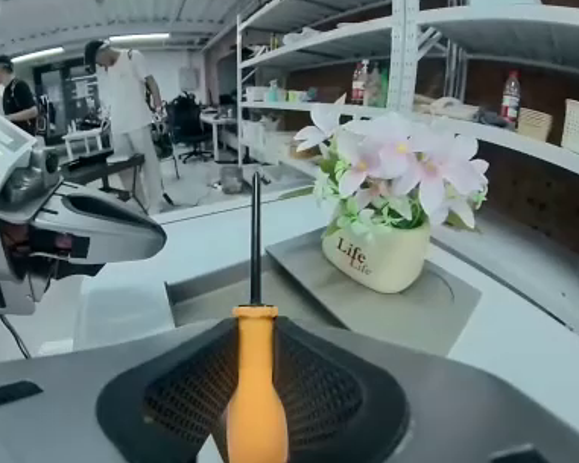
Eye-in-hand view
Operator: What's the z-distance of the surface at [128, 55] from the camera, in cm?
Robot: about 121.1 centimeters
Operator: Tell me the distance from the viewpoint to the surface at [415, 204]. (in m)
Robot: about 0.209 meters
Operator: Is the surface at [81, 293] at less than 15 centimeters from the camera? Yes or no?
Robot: no
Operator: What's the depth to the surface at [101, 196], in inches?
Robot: about 6.6 inches
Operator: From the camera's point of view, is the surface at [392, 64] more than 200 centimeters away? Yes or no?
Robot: no
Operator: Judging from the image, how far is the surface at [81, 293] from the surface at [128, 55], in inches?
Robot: about 78.0 inches
